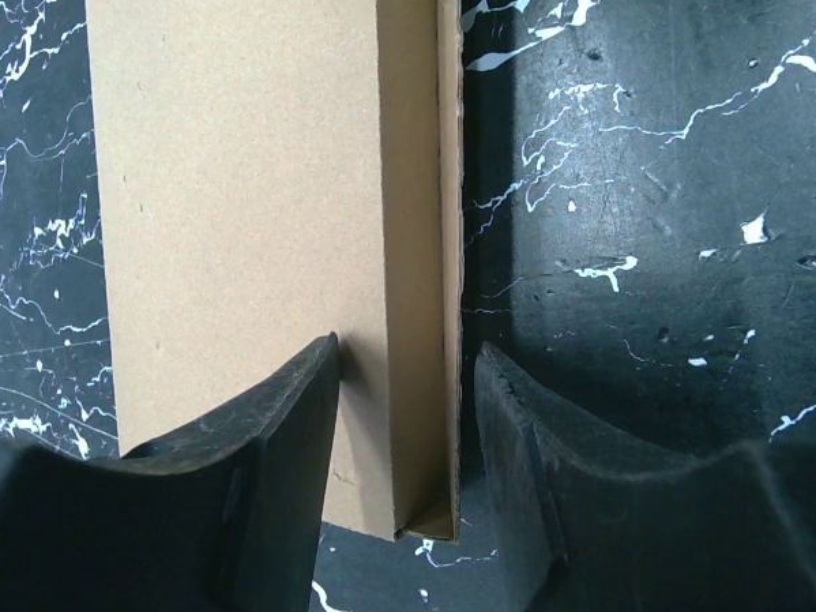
In the photo, the cardboard at (269, 134) is found to the left of the gripper.
Counting only the direction the gripper points, the cardboard at (269, 134) is ahead of the jaw tips by 0.051 m.
